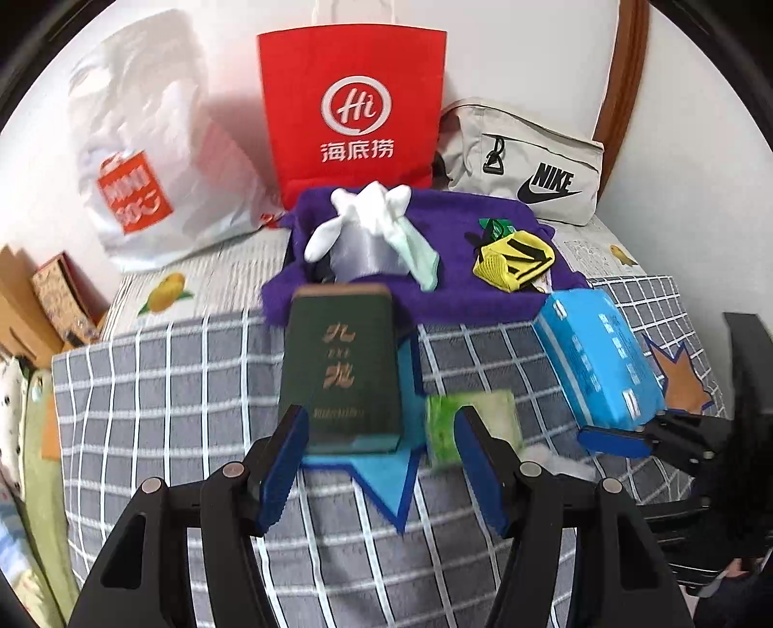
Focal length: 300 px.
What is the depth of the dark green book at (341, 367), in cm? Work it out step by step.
Physical size ≈ 7.7 cm
Opposite edges: (282, 370), (397, 366)
Apparent size = √((397 - 282)² + (370 - 366)²) = 115 px
Depth = focal length × physical size / apparent size = 300 × 7.7 / 115 = 20.1 cm
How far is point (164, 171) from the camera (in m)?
0.211
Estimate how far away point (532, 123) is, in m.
0.339
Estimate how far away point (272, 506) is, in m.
0.069
